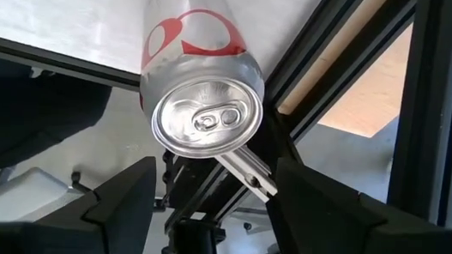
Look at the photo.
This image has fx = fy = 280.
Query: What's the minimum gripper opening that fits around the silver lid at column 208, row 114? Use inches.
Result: 2.1 inches
